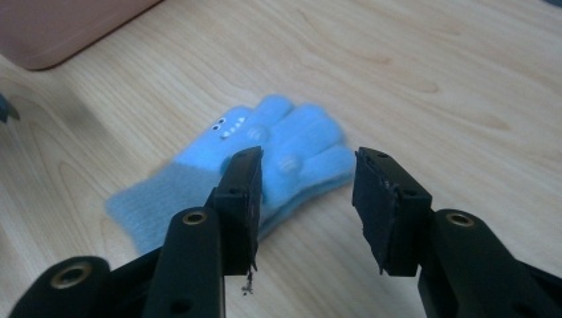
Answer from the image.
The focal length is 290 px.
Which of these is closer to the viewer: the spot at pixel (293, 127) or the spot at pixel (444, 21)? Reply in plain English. Closer: the spot at pixel (293, 127)
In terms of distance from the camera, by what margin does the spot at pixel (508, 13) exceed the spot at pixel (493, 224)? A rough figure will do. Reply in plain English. Estimated 8 cm.
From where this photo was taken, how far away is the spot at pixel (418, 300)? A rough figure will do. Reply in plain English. It's 15 cm away.
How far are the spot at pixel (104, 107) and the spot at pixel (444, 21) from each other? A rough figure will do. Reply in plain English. approx 29 cm
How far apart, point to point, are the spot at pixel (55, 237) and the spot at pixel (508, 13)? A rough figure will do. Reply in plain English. The distance is about 38 cm.
